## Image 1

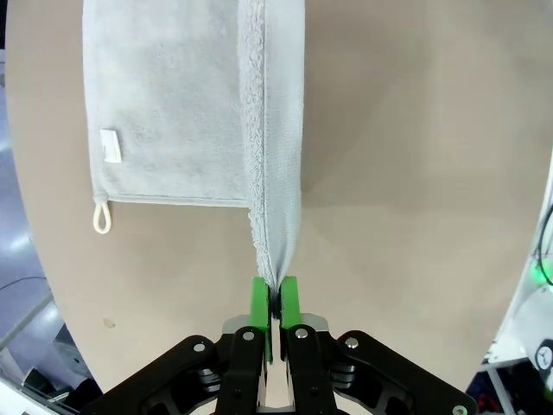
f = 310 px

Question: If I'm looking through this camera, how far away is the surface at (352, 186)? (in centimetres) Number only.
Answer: 25.0

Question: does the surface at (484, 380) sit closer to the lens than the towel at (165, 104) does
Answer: No

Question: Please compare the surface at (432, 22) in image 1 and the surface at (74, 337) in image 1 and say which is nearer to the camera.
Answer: surface at (432, 22) in image 1

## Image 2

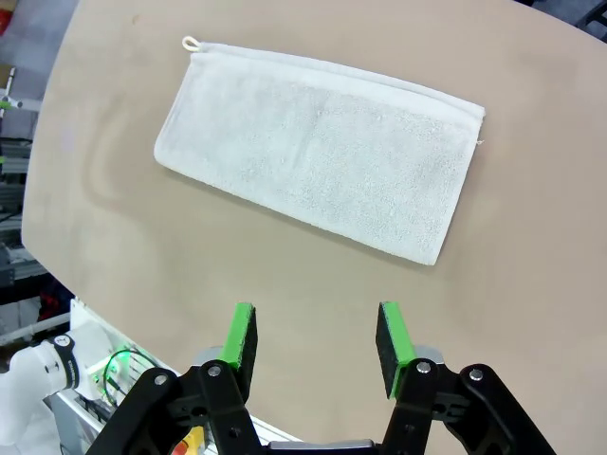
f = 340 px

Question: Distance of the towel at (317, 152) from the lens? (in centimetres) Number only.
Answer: 35.8

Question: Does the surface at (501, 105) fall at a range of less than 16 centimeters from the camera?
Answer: No

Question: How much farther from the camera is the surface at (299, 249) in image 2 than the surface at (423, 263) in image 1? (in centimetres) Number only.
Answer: 10.8

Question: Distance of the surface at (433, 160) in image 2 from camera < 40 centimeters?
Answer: Yes

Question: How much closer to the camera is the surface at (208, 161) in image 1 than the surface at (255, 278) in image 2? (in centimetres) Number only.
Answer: 13.7

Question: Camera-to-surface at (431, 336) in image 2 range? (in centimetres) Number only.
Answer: 33.4

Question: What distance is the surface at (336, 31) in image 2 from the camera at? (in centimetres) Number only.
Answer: 34.1

